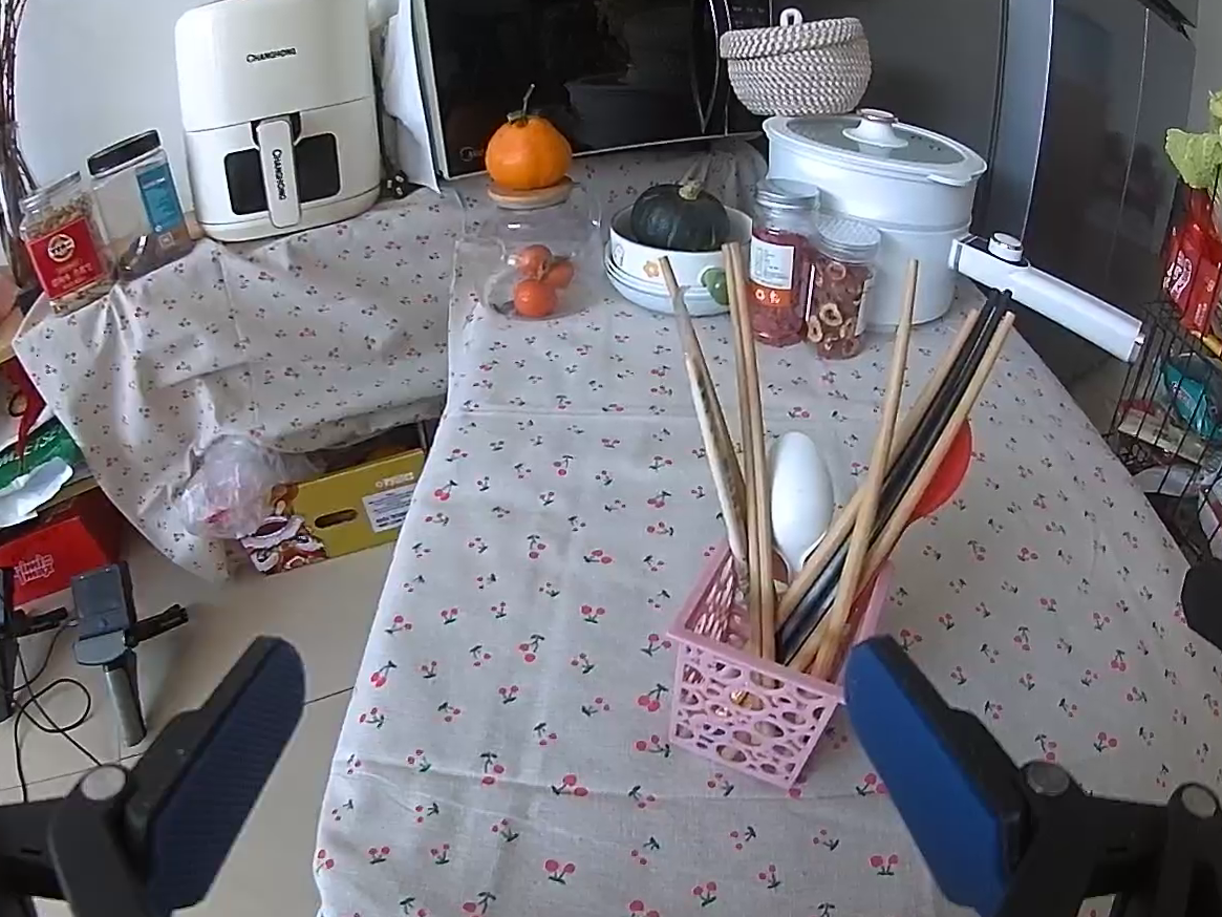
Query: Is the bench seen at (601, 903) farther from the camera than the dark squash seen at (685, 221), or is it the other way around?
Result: dark squash
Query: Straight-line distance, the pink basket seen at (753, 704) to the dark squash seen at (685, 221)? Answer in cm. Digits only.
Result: 47.2
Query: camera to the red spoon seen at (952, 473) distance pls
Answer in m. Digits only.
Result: 0.228
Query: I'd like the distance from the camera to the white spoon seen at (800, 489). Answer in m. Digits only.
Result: 0.257
